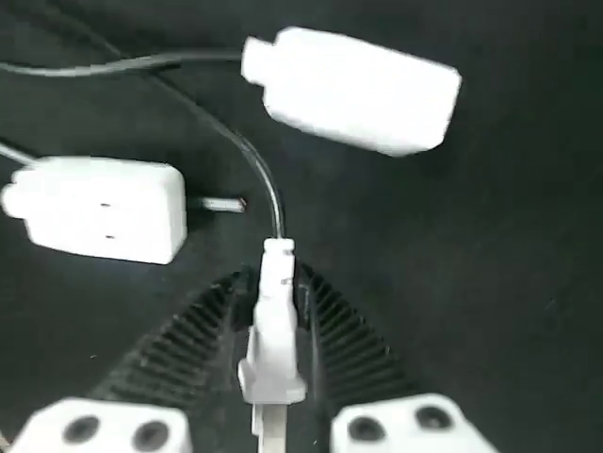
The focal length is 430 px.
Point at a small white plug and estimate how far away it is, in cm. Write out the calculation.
Position in the image: (95, 207)
Edge pixels: (90, 254), (99, 158)
Span in the image = √((99 − 90)² + (254 − 158)²) = 96 px
Actual span ≈ 3.4 cm
Distance from the camera = focal length × actual span ÷ span in the image = 430 × 3.4 ÷ 96 = 15.2 cm
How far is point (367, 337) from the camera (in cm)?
10.0
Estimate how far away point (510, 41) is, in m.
0.14
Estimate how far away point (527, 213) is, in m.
0.16
